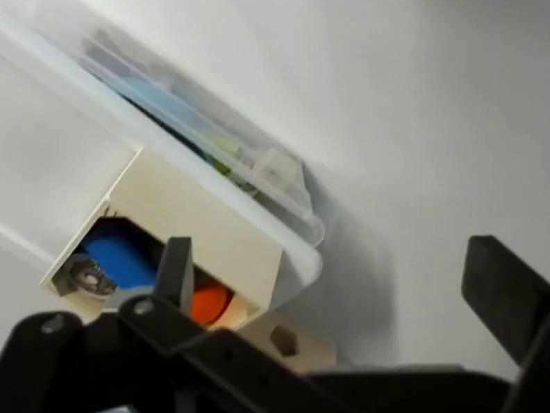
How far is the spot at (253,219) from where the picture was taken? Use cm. 38.7 centimetres
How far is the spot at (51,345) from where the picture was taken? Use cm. 9.8 centimetres
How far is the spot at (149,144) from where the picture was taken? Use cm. 35.7 centimetres
